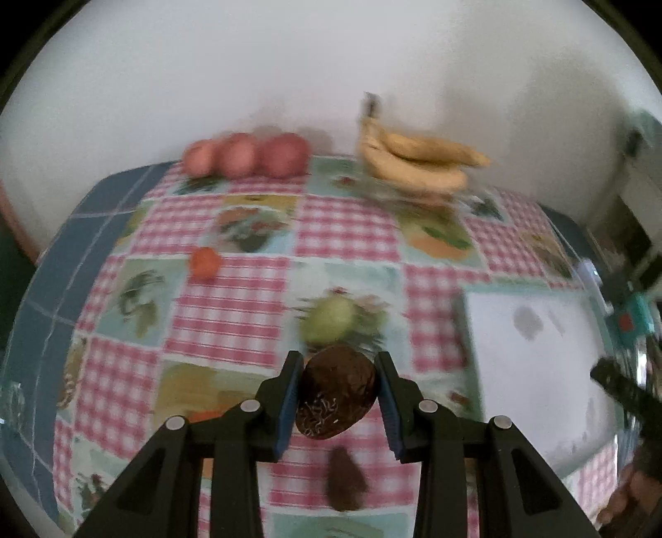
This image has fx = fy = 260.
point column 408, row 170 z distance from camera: 0.29 m.
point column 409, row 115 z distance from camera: 0.35 m.
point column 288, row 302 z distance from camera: 0.25 m.
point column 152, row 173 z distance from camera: 0.39 m.
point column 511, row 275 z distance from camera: 0.29 m.
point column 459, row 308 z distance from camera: 0.24 m.
